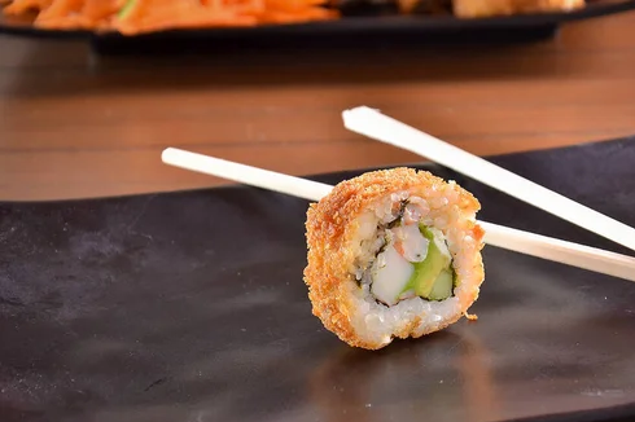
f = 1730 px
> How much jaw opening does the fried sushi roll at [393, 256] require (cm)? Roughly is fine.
It's about 4 cm across.
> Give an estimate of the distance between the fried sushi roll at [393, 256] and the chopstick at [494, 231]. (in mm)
Roughly 34 mm.
